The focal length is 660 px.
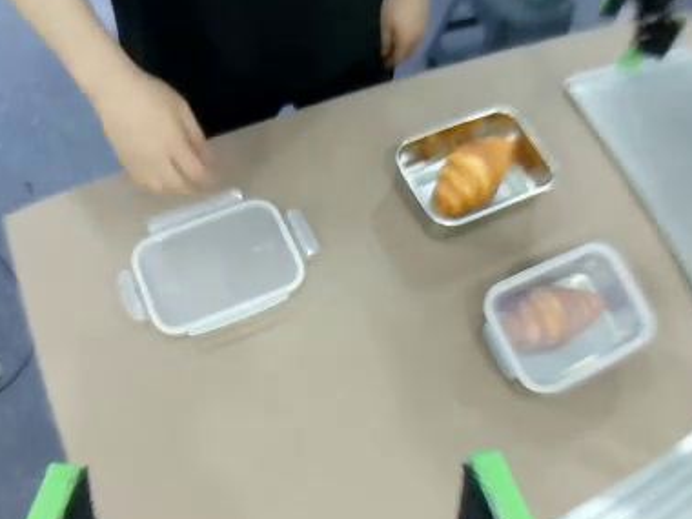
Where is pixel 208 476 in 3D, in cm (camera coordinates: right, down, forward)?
(-14.3, 22.9, 66.0)

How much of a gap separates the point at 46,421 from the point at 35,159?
801 mm

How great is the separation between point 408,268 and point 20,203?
1419 millimetres

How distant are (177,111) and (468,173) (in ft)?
1.16

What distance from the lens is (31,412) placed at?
1519 mm

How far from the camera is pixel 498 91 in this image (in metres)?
0.92

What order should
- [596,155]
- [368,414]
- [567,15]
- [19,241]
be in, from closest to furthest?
[368,414] → [19,241] → [596,155] → [567,15]

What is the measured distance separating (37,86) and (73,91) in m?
0.14

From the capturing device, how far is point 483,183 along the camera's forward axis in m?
0.79

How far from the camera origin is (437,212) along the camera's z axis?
81.9cm

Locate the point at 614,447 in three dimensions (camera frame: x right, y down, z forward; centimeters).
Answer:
(31.9, 21.4, 71.2)

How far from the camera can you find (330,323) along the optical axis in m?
0.74

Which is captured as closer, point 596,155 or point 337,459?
point 337,459

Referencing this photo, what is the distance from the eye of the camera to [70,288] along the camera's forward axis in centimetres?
73.4

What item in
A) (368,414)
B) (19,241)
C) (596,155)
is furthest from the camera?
(596,155)

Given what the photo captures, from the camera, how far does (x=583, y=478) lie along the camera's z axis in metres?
0.69

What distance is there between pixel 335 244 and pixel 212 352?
19.5cm

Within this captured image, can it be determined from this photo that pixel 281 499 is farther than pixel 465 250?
No

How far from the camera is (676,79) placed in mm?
978

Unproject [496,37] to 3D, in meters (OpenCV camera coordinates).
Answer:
(0.414, -0.600, 1.698)

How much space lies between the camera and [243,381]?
0.71 meters

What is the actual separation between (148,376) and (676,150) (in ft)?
2.65

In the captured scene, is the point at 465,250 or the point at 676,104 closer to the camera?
the point at 465,250
